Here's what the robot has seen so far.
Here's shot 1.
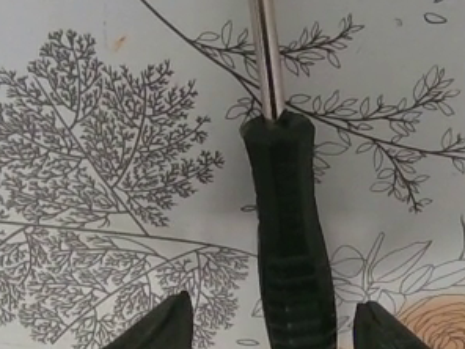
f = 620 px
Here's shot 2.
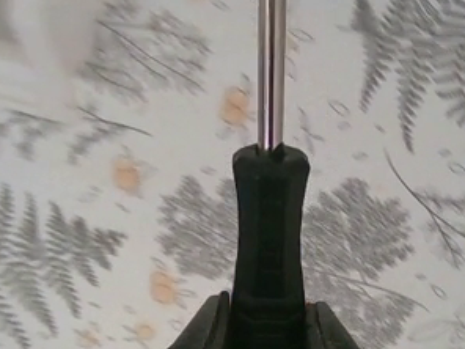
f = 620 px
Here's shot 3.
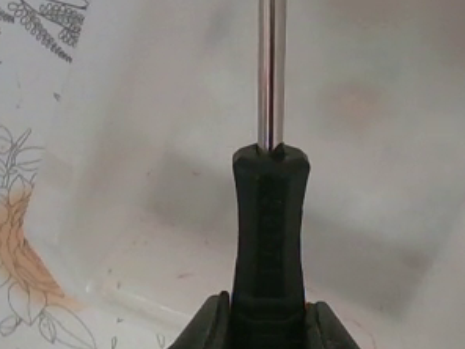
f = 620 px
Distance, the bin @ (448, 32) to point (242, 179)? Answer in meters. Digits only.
0.102

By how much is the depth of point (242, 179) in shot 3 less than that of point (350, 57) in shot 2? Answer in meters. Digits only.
0.145

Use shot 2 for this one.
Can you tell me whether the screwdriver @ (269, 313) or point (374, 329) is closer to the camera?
screwdriver @ (269, 313)

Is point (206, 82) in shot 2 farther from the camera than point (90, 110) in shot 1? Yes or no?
yes

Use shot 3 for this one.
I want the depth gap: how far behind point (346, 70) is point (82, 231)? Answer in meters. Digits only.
0.030

